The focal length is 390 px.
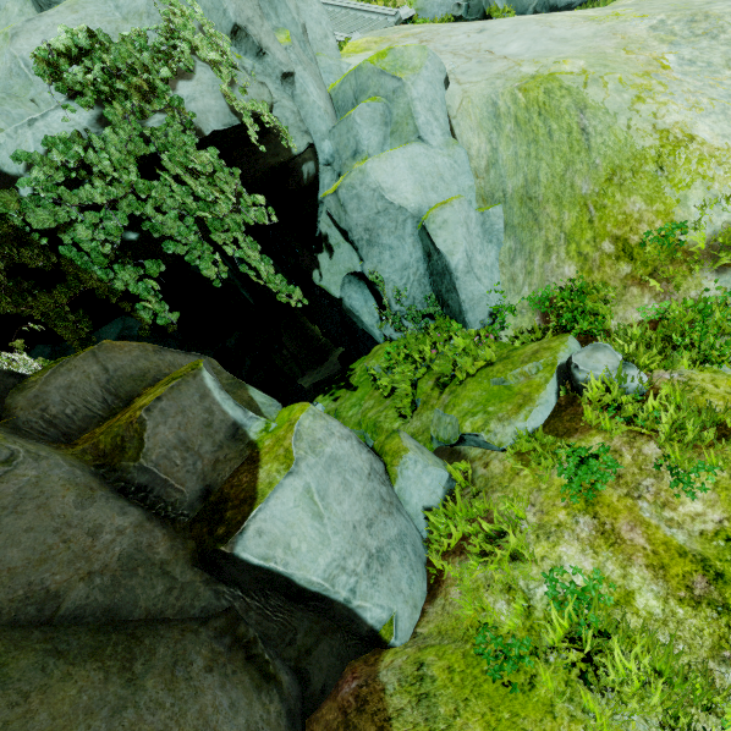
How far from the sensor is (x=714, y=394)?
15.4 feet

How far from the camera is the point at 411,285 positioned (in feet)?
31.8

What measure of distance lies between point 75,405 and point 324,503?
2.79 meters

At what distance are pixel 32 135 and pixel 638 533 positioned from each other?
828 cm

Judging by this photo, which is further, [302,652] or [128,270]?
[128,270]

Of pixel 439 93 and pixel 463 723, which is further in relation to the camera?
pixel 439 93

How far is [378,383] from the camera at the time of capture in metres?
10.0

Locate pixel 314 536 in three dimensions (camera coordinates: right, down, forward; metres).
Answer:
(-0.45, 1.54, 3.57)

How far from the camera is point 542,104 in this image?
7.53 metres

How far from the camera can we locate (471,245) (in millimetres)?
8423

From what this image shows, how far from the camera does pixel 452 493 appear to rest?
5.71 meters

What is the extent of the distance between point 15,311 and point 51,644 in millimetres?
4526

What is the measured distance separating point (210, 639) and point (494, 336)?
7694 mm

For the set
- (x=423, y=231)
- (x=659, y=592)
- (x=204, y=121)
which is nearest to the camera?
(x=659, y=592)

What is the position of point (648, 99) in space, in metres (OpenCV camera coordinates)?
(5.21, -4.89, 7.01)

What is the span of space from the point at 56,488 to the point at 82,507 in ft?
0.76

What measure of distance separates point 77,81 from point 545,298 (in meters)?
8.21

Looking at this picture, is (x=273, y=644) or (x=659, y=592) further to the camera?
(x=659, y=592)

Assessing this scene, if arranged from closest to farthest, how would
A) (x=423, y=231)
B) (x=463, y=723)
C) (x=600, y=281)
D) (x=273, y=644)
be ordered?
(x=463, y=723) → (x=273, y=644) → (x=600, y=281) → (x=423, y=231)

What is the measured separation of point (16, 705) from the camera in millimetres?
2094

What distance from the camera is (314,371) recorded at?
41848mm

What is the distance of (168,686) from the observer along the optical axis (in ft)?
8.40

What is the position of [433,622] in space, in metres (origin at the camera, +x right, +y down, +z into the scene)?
(0.69, 2.61, 4.00)
